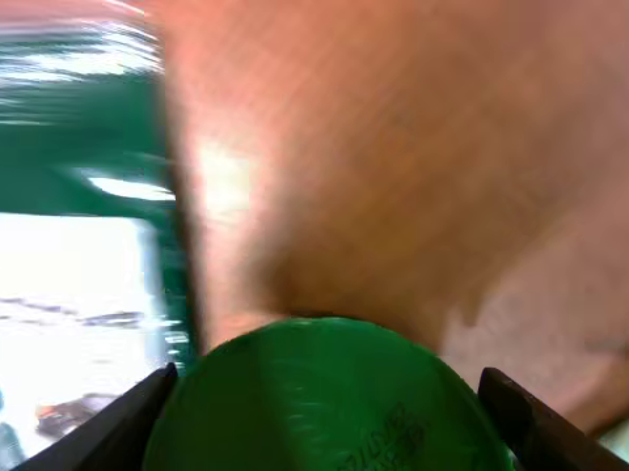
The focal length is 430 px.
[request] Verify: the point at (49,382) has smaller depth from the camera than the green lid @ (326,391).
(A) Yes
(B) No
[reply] (B) No
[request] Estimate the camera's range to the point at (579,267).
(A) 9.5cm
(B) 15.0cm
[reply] (A) 9.5cm
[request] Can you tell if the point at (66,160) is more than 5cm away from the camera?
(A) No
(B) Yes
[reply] (B) Yes
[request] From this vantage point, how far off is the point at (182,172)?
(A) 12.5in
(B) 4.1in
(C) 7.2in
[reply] (B) 4.1in
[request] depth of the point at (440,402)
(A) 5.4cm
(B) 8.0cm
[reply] (B) 8.0cm
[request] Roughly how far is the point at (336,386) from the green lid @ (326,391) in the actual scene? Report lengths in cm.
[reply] 0.2cm
